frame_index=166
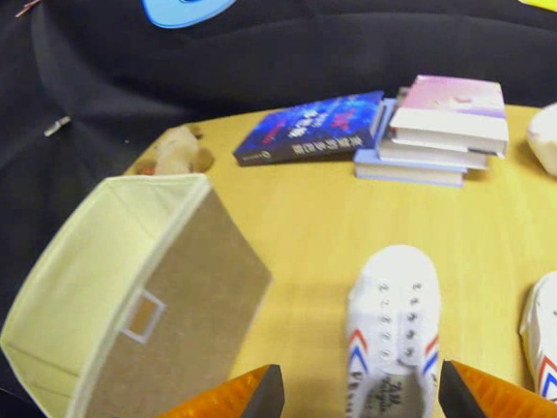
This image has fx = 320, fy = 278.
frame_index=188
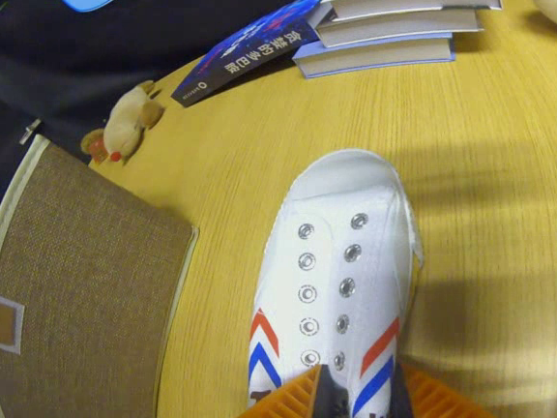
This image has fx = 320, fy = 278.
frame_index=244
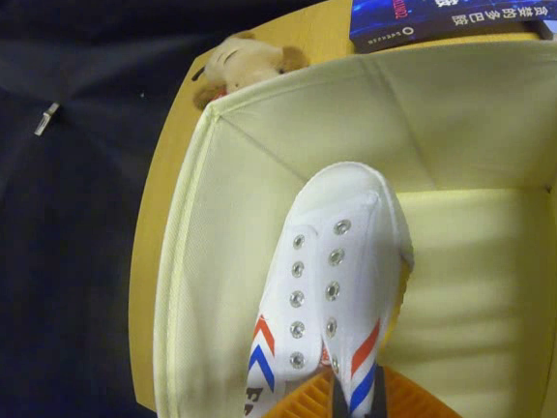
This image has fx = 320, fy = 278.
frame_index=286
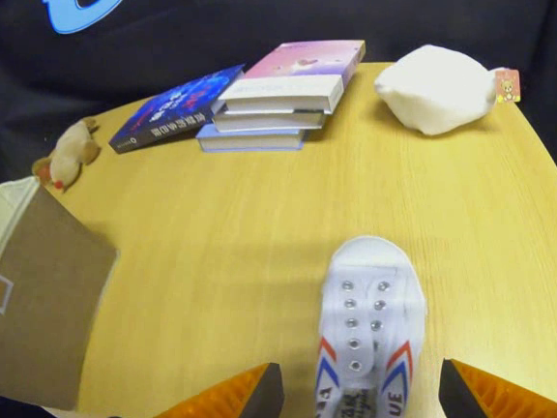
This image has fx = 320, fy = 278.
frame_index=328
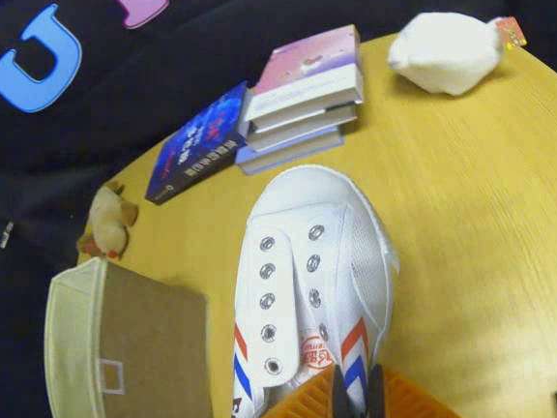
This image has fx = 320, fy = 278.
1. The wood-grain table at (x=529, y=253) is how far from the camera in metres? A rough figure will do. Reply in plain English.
The camera sees the wood-grain table at (x=529, y=253) at a depth of 0.22 m.
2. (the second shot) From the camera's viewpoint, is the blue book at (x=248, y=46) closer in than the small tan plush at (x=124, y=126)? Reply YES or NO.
YES
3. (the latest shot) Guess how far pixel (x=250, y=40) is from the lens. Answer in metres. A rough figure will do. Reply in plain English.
The depth of pixel (x=250, y=40) is 0.66 m.
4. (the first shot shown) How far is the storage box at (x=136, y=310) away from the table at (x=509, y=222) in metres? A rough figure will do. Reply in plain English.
Measured in 3D, the distance from the storage box at (x=136, y=310) to the table at (x=509, y=222) is 0.43 m.
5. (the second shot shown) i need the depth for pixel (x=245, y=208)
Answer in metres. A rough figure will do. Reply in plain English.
Pixel (x=245, y=208) lies at roughly 0.27 m from the camera.
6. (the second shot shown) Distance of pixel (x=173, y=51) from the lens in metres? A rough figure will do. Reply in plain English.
The scene depth at pixel (x=173, y=51) is 0.73 m.
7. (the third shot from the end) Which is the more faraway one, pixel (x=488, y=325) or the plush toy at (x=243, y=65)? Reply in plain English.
Comparing the plush toy at (x=243, y=65) and pixel (x=488, y=325), the more distant object is the plush toy at (x=243, y=65).
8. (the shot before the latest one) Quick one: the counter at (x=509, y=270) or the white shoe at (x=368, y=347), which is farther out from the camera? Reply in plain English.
Ranking the white shoe at (x=368, y=347) and the counter at (x=509, y=270) by depth, the farther comes out as the counter.
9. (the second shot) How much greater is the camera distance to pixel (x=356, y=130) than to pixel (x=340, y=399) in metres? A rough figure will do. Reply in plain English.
From the viewpoint, pixel (x=356, y=130) is farther than pixel (x=340, y=399) by approximately 0.15 m.
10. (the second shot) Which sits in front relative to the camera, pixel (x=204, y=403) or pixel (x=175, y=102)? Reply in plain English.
Of the two, pixel (x=204, y=403) and pixel (x=175, y=102), the one nearest the camera is pixel (x=204, y=403).
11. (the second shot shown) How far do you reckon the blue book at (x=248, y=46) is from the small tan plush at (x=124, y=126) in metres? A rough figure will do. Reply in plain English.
A string stretched from the blue book at (x=248, y=46) to the small tan plush at (x=124, y=126) would measure 0.29 m.
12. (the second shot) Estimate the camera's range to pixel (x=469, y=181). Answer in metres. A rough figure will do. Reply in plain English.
Pixel (x=469, y=181) lies at roughly 0.18 m from the camera.
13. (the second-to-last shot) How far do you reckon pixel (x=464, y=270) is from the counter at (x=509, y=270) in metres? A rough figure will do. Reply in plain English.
The straight-line distance between pixel (x=464, y=270) and the counter at (x=509, y=270) is 0.05 m.
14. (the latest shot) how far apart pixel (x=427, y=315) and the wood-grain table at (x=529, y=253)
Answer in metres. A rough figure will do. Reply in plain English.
Measured in 3D, the distance from pixel (x=427, y=315) to the wood-grain table at (x=529, y=253) is 0.12 m.
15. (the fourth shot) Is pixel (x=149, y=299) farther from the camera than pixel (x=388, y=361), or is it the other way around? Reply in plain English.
In terms of distance to the camera, between pixel (x=149, y=299) and pixel (x=388, y=361) the larger belongs to pixel (x=149, y=299).
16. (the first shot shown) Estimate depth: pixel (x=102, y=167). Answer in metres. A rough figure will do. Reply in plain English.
The depth of pixel (x=102, y=167) is 1.06 m.
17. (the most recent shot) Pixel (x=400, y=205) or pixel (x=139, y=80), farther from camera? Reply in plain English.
Looking at pixel (x=400, y=205) and pixel (x=139, y=80), the one further back is pixel (x=139, y=80).
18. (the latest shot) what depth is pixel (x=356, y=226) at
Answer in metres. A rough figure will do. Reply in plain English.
The camera sees pixel (x=356, y=226) at a depth of 0.16 m.
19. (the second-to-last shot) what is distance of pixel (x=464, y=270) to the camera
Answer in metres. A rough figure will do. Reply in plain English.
Measured from the camera, pixel (x=464, y=270) is 0.25 m away.
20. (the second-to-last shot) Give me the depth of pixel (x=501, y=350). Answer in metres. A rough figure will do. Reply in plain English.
From where the picture was taken, pixel (x=501, y=350) is about 0.19 m away.
